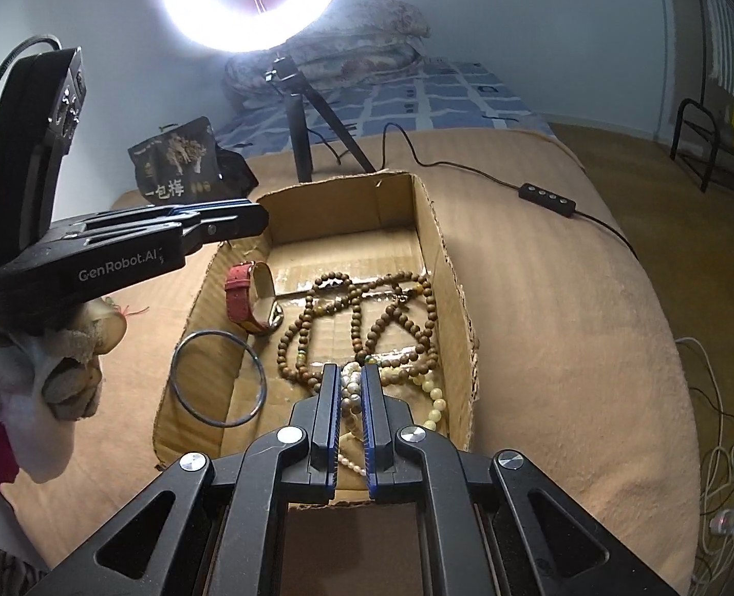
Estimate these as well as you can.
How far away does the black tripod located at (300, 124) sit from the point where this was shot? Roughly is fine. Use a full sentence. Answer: The black tripod located at (300, 124) has a depth from the camera of 33cm.
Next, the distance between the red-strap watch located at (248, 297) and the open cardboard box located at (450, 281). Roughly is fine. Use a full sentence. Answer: The distance from the red-strap watch located at (248, 297) to the open cardboard box located at (450, 281) is 14cm.
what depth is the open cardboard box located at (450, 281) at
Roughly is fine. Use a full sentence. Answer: Seen from the camera, the open cardboard box located at (450, 281) lies at a depth of 19cm.
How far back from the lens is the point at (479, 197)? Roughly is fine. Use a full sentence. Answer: From the look of it, the point at (479, 197) is 34cm from the camera.
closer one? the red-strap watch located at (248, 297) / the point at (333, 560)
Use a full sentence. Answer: When the red-strap watch located at (248, 297) and the point at (333, 560) are compared by distance to the camera, the closer is the point at (333, 560).
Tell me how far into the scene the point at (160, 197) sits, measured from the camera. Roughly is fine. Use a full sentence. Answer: From the lens, the point at (160, 197) is about 45cm away.
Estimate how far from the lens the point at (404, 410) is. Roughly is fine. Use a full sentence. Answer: The point at (404, 410) sits 9cm from the camera.
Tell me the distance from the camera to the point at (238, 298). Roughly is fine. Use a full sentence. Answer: The z-distance from the camera to the point at (238, 298) is 22cm.
